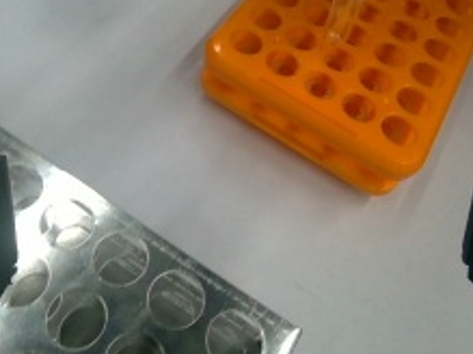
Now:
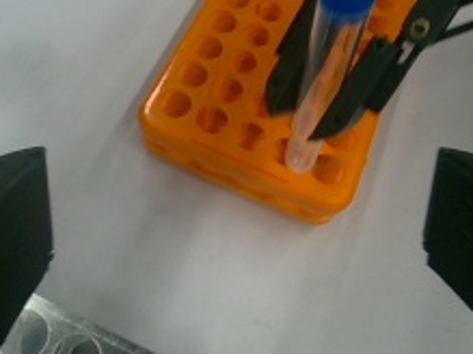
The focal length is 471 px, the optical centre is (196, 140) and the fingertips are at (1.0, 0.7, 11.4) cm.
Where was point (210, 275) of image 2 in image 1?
[254, 229]
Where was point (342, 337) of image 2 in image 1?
[388, 319]
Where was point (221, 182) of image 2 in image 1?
[278, 135]
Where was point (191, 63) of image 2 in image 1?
[265, 8]
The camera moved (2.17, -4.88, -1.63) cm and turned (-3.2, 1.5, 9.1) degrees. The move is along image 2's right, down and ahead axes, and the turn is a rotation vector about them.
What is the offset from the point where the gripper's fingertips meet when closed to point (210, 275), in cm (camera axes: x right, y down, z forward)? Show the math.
Same point in image 1: (254, 229)
Lens distortion: small
With the camera's turn undone = (254, 229) rotated by (3.2, -1.5, -9.1) degrees = (252, 193)
Shift in y = 193 - 275 = -82 px
Pixels from centre = 193 - 140 = 53 px
Depth = (focal length * move down - pixels from centre * move ahead) / shift = (471 * (-4.88) - 53 * (-1.63)) / (-82) = (-2298.48 - (-86.39)) / (-82) = -2212.09 / (-82) = 27.0 cm
Right of the camera = (x - centre x) * depth / focal length = (210 - 196) * 27.0 / 471 = 0.8 cm
Down from the camera = (y - centre y) * depth / focal length = (275 - 140) * 27.0 / 471 = 7.7 cm
Offset = (right, down, depth) - fingertips = (0.8, 7.7, 27.0) - (1.0, 0.7, 11.4) = (-0.2, 7.0, 15.6) cm
Between the fingers? no
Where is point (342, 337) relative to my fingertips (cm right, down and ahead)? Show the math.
Same point in image 1: (388, 319)
Lens distortion: small
With the camera's turn undone = (388, 319) rotated by (3.2, -1.5, -9.1) degrees = (394, 257)
Shift in y = 257 - 337 = -80 px
Pixels from centre = 257 - 140 = 117 px
Depth = (focal length * move down - pixels from centre * move ahead) / shift = (471 * (-4.88) - 117 * (-1.63)) / (-80) = (-2298.48 - (-190.71)) / (-80) = -2107.77 / (-80) = 26.3 cm
Right of the camera = (x - centre x) * depth / focal length = (342 - 196) * 26.3 / 471 = 8.2 cm
Down from the camera = (y - centre y) * depth / focal length = (337 - 140) * 26.3 / 471 = 11.0 cm
Offset = (right, down, depth) - fingertips = (8.2, 11.0, 26.3) - (1.0, 0.7, 11.4) = (7.2, 10.3, 14.9) cm
Between the fingers? no
